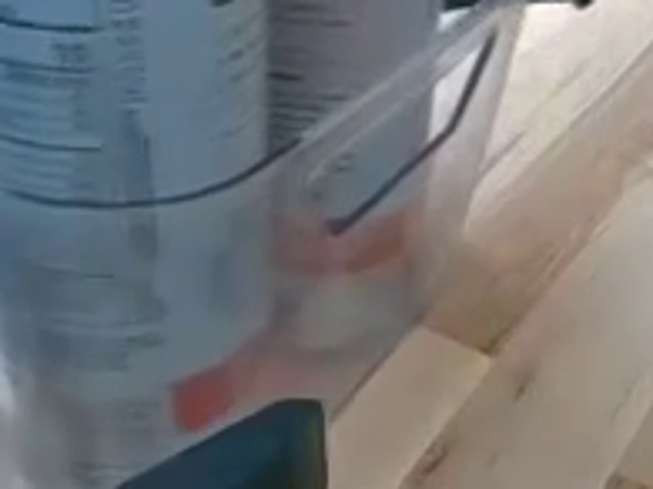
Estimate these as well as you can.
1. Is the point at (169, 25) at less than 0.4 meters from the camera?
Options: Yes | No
Yes
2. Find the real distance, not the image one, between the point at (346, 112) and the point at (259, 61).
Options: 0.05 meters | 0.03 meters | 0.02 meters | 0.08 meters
0.03 meters
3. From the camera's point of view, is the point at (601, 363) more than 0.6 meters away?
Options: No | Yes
No
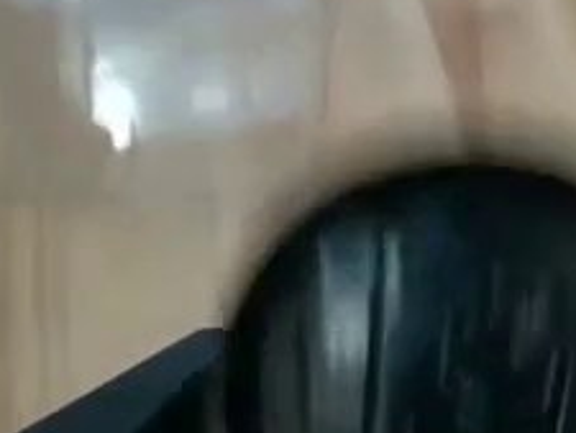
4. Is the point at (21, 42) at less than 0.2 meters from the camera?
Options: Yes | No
No
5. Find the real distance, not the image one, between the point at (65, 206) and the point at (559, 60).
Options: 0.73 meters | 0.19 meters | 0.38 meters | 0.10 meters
0.19 meters
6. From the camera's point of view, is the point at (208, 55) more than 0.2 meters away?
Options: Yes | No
Yes
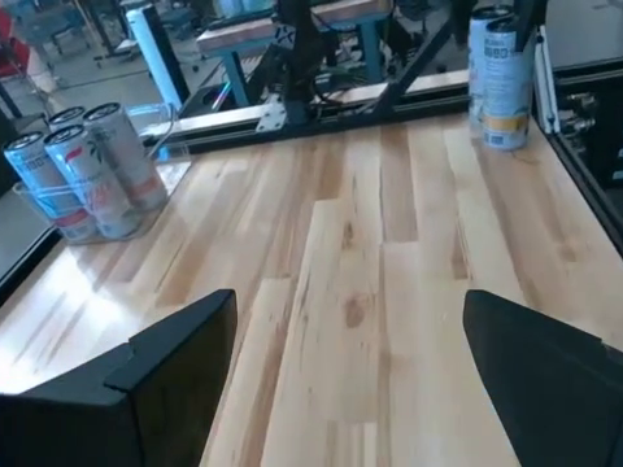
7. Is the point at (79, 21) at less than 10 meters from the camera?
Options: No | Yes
Yes
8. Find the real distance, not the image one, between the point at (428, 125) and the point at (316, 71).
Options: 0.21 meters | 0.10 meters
0.21 meters
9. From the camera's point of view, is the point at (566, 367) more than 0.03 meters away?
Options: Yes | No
Yes
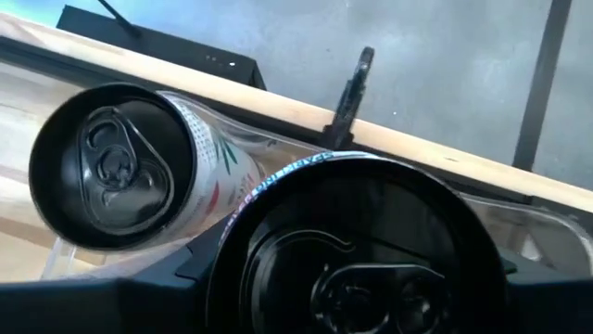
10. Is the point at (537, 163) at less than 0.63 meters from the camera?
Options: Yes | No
No
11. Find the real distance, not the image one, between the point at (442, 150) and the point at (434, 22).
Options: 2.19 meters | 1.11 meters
1.11 meters
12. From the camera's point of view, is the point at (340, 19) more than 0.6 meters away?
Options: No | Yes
Yes
